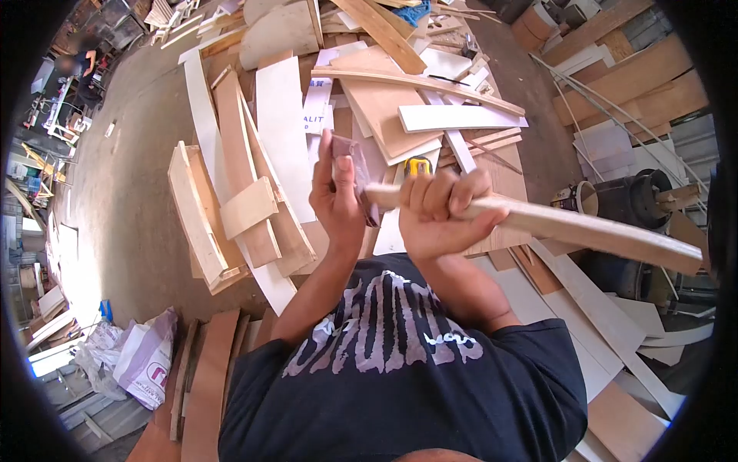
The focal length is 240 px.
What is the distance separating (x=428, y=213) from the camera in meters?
0.22

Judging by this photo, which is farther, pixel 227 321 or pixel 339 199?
pixel 227 321

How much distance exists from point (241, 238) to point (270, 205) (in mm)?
162

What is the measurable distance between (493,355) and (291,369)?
0.773 ft

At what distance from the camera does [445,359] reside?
0.21 metres

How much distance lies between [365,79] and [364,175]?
502 millimetres

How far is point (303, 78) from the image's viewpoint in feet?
2.00

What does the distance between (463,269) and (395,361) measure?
0.15 meters

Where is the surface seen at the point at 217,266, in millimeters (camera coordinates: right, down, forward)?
(-403, 120, 538)

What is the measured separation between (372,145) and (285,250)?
1.280 ft

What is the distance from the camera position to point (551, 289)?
1.05 meters

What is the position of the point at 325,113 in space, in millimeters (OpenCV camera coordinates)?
(-122, -326, 645)

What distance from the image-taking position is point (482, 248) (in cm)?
69.5

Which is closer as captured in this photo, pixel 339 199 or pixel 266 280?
pixel 339 199

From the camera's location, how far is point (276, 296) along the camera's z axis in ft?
2.05

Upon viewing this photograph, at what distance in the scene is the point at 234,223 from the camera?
0.58m

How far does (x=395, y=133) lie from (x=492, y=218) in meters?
0.53

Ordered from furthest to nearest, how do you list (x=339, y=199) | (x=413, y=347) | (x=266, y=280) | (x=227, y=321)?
(x=227, y=321) → (x=266, y=280) → (x=339, y=199) → (x=413, y=347)

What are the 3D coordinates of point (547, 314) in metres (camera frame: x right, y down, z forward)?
(1.016, 0.516, 0.958)

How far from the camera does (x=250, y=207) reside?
558 millimetres

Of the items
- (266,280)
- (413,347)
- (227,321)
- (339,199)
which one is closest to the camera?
(413,347)

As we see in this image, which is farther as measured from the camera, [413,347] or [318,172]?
[318,172]

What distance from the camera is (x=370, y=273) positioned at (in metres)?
0.47
